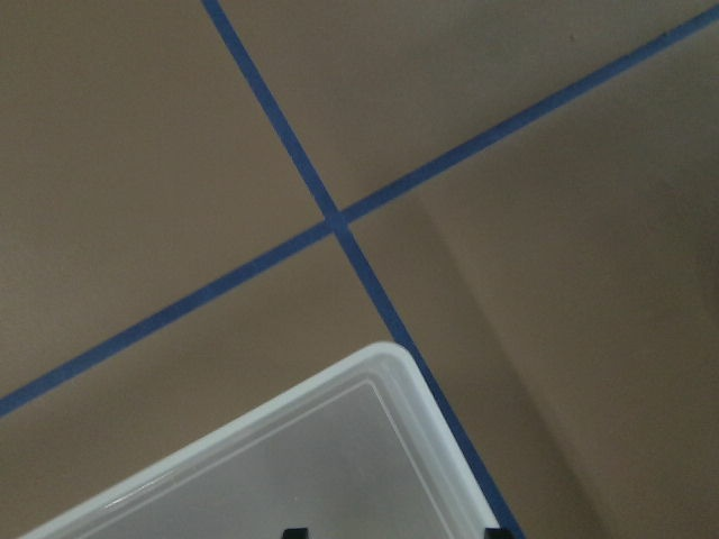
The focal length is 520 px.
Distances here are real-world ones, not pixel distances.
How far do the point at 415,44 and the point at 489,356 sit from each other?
0.21m

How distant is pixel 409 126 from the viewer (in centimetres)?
34.6

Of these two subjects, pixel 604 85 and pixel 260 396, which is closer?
pixel 260 396

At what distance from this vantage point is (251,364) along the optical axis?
12.47 inches

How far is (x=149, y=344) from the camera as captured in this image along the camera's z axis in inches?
12.47

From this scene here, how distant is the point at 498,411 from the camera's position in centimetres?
31.7

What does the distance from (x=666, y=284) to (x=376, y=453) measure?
0.21m

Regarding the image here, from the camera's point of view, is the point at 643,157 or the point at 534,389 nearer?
the point at 534,389

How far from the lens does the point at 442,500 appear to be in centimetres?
30.4

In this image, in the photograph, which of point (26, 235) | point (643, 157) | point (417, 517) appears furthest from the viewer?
point (643, 157)

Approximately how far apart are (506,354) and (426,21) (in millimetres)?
230

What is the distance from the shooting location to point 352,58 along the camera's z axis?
0.35m

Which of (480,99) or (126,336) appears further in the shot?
(480,99)

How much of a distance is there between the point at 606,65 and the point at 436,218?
0.16 metres

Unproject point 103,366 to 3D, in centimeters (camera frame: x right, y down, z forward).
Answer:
(-15.4, 5.7, 31.4)

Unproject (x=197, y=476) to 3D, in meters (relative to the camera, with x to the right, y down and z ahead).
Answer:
(-0.095, 0.119, 0.304)

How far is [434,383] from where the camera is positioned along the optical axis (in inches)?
12.53

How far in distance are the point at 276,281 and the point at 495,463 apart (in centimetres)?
17.2

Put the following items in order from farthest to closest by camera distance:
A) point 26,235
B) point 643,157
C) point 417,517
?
point 643,157
point 26,235
point 417,517

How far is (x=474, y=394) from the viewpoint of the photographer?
1.044 feet

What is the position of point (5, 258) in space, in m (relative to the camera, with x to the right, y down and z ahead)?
(-0.220, -0.009, 0.323)

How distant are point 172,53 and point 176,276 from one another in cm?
15.2

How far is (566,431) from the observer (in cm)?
31.6
